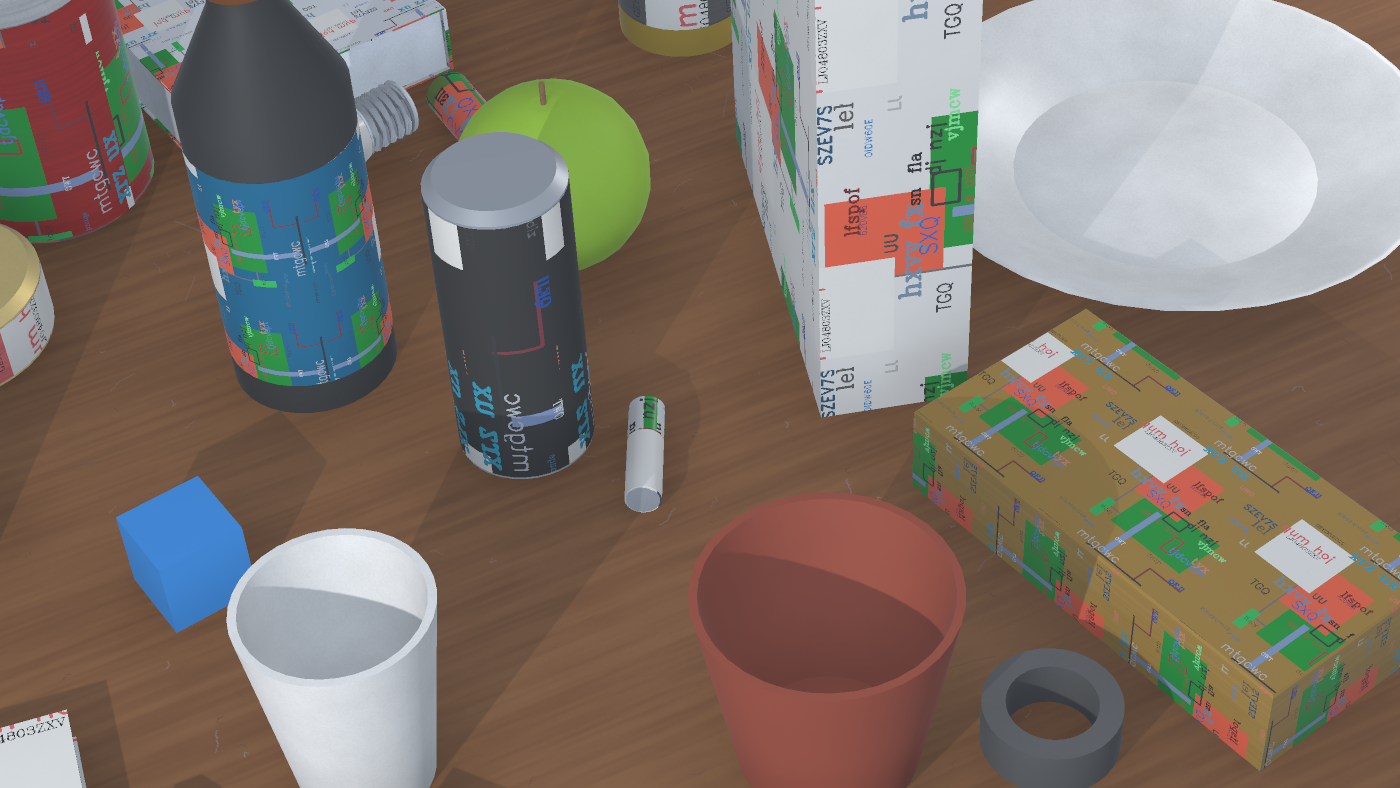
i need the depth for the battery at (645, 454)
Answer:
37.4 inches
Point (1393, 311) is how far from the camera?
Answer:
39.8 inches
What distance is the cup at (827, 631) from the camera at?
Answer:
34.2 inches
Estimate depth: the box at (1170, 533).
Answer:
34.4 inches
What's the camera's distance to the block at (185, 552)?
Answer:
35.3 inches
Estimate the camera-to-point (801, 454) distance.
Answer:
38.0 inches
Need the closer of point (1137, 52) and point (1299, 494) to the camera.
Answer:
point (1299, 494)
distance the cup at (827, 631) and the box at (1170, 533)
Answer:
4.9 inches
